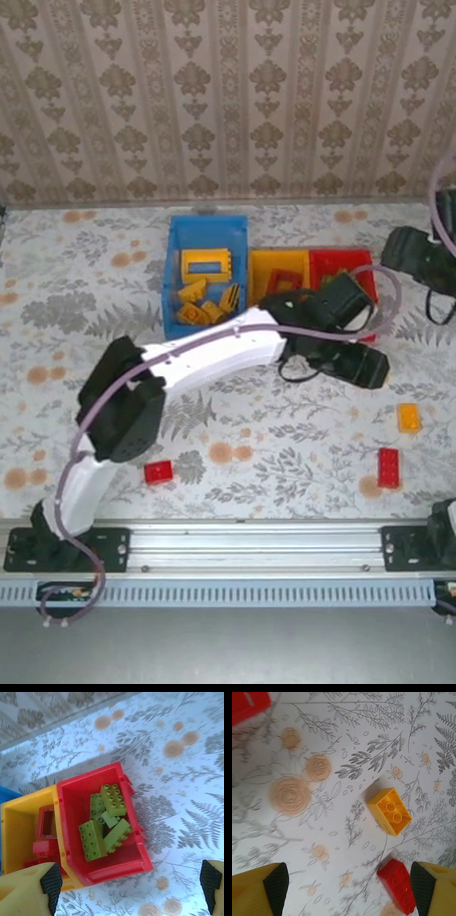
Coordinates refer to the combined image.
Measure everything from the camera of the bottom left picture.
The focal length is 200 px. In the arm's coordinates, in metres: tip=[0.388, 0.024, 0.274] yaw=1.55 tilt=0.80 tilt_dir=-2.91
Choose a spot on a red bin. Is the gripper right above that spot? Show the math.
Red bin: pixel (116, 870)
Spot straight below the gripper: (168, 864)
Offset right in the picture ≈ -0.079 m
Offset up in the picture ≈ -0.009 m
Picture right, in the arm's axes = (cos(yaw), sin(yaw)) = (cos(1.55), sin(1.55)) = (0.021, 1.000)
Picture up, in the arm's axes = (-sin(yaw), cos(yaw)) = (-1.000, 0.021)
Move = offset right × picture right + offset up × picture up = -0.079 × (0.021, 1.000) + (-0.009) × (-1.000, 0.021) = (0.007, -0.079) m
Goal = tip + move = (0.388, 0.024) + (0.007, -0.079) = (0.395, -0.055) m
Distance to move = √(0.007² + (-0.079)²) = 0.079 m
Lined up (within 0.02 m)? 0.079 ≥ 0.02, so no
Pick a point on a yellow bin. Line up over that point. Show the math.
Yellow bin: pixel (17, 826)
Spot straight below the gripper: (168, 864)
Offset right in the picture ≈ -0.276 m
Offset up in the picture ≈ 0.072 m
Picture right, in the arm's axes = (cos(yaw), sin(yaw)) = (cos(1.55), sin(1.55)) = (0.021, 1.000)
Picture up, in the arm's axes = (-sin(yaw), cos(yaw)) = (-1.000, 0.021)
Move = offset right × picture right + offset up × picture up = -0.276 × (0.021, 1.000) + 0.072 × (-1.000, 0.021) = (-0.078, -0.274) m
Goal = tip + move = (0.388, 0.024) + (-0.078, -0.274) = (0.310, -0.250) m
Distance to move = √((-0.078)² + (-0.274)²) = 0.285 m
Already lined up (within 0.02 m)? 0.285 ≥ 0.02, so no
